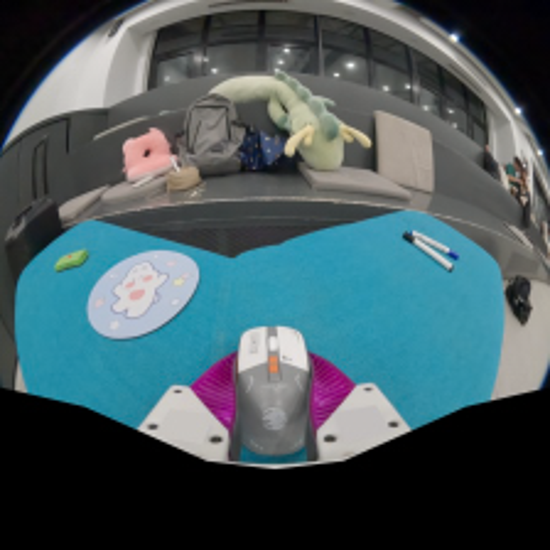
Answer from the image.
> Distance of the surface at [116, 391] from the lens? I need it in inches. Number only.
5.8
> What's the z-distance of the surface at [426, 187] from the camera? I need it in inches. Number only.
41.1
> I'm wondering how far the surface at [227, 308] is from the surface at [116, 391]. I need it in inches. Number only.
6.8
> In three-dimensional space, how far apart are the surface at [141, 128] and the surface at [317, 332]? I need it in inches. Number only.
53.6
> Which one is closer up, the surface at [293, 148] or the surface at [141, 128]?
surface at [293, 148]
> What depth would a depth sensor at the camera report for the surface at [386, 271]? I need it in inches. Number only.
13.0
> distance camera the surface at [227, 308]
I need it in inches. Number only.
10.2
